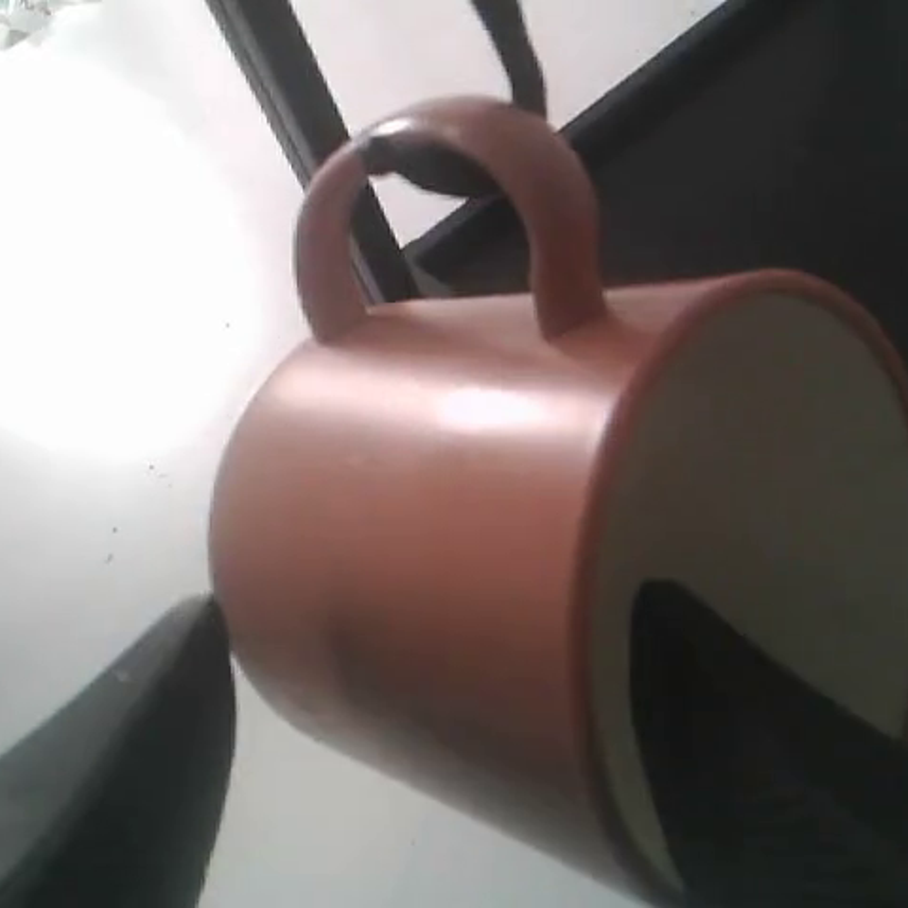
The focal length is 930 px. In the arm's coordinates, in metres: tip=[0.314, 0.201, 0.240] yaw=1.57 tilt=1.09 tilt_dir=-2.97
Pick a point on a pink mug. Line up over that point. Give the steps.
Pink mug: at (411, 549)
Spot straight below the gripper: (420, 675)
Gap right in the picture ≈ 0.004 m
Gap up in the picture ≈ 0.009 m
Picture right, in the arm's axes = (cos(yaw), sin(yaw)) = (cos(1.57), sin(1.57)) = (0.001, 1.000)
Picture up, in the arm's axes = (-sin(yaw), cos(yaw)) = (-1.000, 0.001)
Move = gap right × picture right + gap up × picture up = 0.004 × (0.001, 1.000) + 0.009 × (-1.000, 0.001) = (-0.009, 0.004) m
Target = tip + move = (0.314, 0.201) + (-0.009, 0.004) = (0.305, 0.205) m
Length of the move = √((-0.009)² + 0.004²) = 0.010 m
Lined up before moving (within 0.02 m)? 0.010 < 0.02, so yes
